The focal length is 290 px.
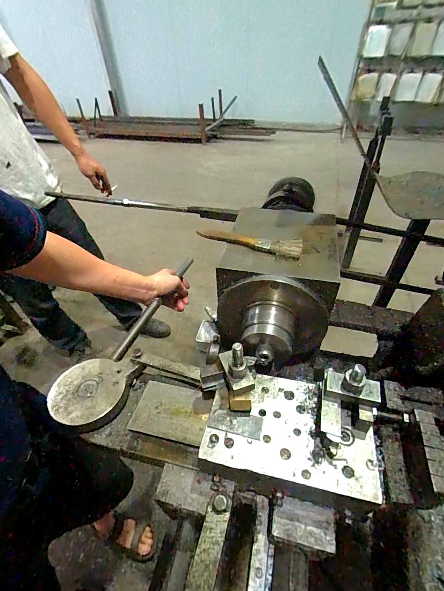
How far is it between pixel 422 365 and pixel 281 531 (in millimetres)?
304

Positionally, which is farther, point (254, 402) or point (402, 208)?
point (402, 208)

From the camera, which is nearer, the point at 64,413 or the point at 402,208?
the point at 64,413

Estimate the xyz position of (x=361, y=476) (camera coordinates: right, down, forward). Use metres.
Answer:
(0.137, 0.177, 0.281)

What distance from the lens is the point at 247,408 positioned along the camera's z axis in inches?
12.60

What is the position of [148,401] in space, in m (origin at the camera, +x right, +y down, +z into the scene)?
(-0.099, 0.143, 0.387)

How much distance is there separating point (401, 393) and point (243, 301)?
305 mm

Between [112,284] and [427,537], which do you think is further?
[112,284]

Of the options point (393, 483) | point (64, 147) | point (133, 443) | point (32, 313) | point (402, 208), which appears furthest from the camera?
point (32, 313)

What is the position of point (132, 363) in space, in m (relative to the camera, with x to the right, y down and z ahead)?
(-0.132, 0.100, 0.424)

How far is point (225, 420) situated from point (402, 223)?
424 mm

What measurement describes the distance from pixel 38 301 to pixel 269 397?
1.20 metres

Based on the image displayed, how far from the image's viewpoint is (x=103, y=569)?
0.89 meters

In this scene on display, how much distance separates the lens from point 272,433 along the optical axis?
0.32m

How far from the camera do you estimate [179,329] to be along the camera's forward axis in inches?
65.03

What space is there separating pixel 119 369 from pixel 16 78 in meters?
0.97

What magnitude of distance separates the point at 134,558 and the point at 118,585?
0.228 ft

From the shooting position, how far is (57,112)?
889 millimetres

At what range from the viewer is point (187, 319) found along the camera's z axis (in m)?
1.73

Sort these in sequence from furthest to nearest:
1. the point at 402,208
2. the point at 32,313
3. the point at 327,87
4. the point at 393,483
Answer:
the point at 32,313
the point at 402,208
the point at 327,87
the point at 393,483

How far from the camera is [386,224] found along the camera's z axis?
49.0 centimetres

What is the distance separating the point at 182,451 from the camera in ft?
1.16

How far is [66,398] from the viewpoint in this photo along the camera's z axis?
1.262 ft
